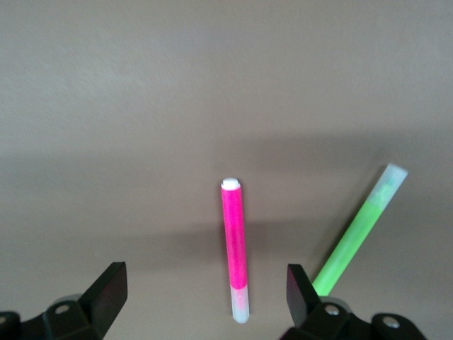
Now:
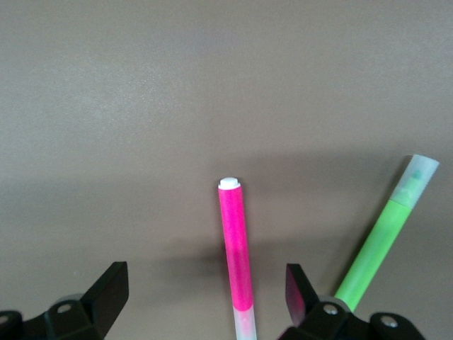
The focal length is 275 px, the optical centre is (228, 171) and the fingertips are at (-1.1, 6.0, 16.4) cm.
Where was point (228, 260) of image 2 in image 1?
[227, 247]
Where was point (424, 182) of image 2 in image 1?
[394, 188]
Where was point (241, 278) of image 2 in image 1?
[238, 262]
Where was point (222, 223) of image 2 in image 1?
[223, 216]
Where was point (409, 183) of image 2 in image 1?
[382, 188]
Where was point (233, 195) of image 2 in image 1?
[234, 195]
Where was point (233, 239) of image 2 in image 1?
[233, 232]
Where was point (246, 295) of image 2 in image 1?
[242, 276]
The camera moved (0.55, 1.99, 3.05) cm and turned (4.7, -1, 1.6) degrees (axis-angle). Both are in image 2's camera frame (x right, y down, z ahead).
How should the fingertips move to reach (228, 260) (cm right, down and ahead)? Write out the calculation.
In image 1: (227, 247)
Lens distortion: small
With the camera's turn undone = (227, 247) rotated by (-4.7, 1, -1.6) degrees = (234, 272)
Disparity in y = 272 - 260 = 12 px
Pixels from centre = 272 - 171 = 101 px
Depth = (focal length * move down - pixels from centre * move ahead) / disparity = (275 * 1.99 - 101 * 3.05) / 12 = (547.25 - 308.05) / 12 = 239.2 / 12 = 19.9 cm
Right of the camera = (x - centre x) * depth / focal length = (228 - 228) * 19.9 / 275 = 0.0 cm
Down from the camera = (y - centre y) * depth / focal length = (260 - 171) * 19.9 / 275 = 6.4 cm
Offset = (right, down, depth) - fingertips = (0.0, 6.4, 19.9) - (-1.1, 6.0, 16.4) = (1.1, 0.4, 3.5) cm
Between the fingers? no
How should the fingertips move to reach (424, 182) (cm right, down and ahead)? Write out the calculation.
In image 1: (394, 188)
Lens distortion: small
With the camera's turn undone = (394, 188) rotated by (-4.7, 1, -1.6) degrees = (403, 206)
Disparity in y = 206 - 182 = 24 px
Pixels from centre = 206 - 171 = 35 px
Depth = (focal length * move down - pixels from centre * move ahead) / disparity = (275 * 1.99 - 35 * 3.05) / 24 = (547.25 - 106.75) / 24 = 440.5 / 24 = 18.4 cm
Right of the camera ≈ 13.3 cm
Down from the camera ≈ 0.8 cm
Offset = (right, down, depth) - fingertips = (13.3, 0.8, 18.4) - (-1.1, 6.0, 16.4) = (14.4, -5.2, 2.0) cm
Between the fingers? no
